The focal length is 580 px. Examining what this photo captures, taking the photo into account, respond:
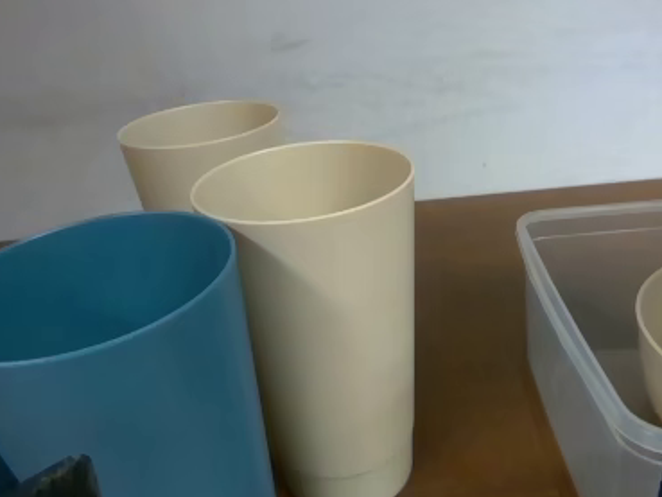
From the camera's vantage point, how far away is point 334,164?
0.29m

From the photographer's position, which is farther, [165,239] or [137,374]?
[165,239]

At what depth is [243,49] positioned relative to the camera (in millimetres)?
586

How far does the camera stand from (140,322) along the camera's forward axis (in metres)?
0.26

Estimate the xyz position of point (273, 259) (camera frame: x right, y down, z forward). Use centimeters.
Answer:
(-2.1, 0.4, 21.9)

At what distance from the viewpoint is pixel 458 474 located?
29.9cm

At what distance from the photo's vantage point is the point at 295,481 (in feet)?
0.97

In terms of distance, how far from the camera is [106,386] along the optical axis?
169 millimetres

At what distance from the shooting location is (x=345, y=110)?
0.61m

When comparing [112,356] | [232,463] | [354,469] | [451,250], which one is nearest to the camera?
[112,356]

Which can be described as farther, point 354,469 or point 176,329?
point 354,469

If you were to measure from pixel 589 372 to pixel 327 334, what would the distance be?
0.347ft

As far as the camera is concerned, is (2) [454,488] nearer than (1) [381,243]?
No

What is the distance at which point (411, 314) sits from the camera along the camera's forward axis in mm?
258

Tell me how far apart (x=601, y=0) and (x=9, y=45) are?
56.9 centimetres

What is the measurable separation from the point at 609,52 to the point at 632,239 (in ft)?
1.05

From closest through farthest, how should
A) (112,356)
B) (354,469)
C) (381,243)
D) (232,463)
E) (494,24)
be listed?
1. (112,356)
2. (232,463)
3. (381,243)
4. (354,469)
5. (494,24)

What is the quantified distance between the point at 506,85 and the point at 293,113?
22.1 cm

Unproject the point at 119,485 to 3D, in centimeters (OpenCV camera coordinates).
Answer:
(-6.5, 7.3, 18.2)

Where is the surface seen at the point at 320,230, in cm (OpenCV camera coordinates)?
(-0.3, -0.6, 21.2)

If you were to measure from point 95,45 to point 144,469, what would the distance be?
0.51m

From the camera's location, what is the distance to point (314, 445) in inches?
10.60

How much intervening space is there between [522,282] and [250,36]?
0.35m
